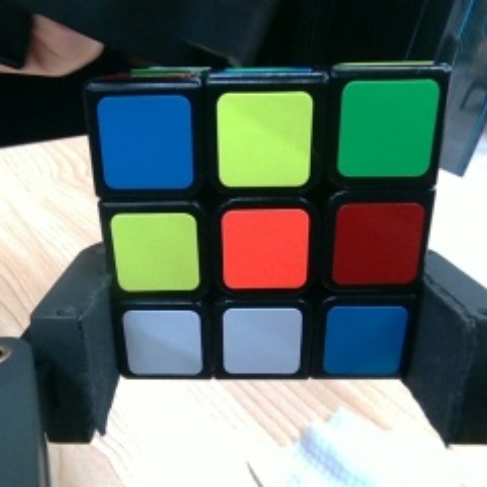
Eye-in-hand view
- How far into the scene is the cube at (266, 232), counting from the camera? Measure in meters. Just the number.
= 0.079
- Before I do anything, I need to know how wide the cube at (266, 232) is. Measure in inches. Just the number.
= 2.3
